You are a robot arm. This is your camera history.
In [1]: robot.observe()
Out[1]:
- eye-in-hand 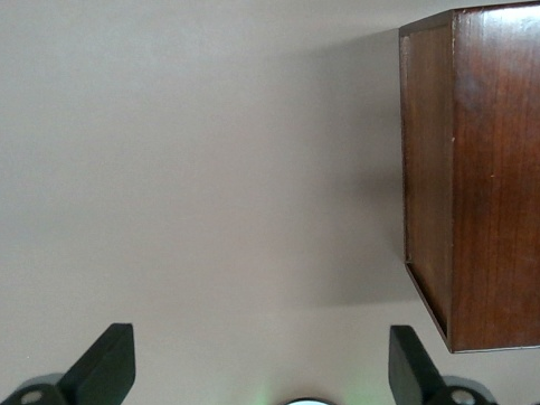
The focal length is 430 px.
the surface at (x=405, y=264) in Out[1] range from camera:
25.8 in
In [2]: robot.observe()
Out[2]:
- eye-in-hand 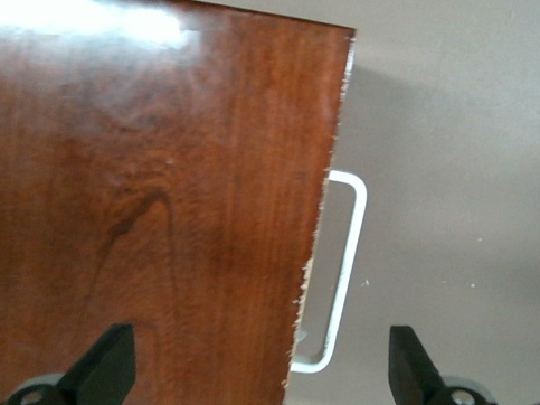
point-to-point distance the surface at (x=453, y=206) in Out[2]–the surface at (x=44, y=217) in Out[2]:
15.4 in
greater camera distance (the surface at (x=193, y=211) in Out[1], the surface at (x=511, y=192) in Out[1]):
the surface at (x=193, y=211) in Out[1]
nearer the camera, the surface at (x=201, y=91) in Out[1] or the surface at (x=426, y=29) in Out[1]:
the surface at (x=426, y=29) in Out[1]
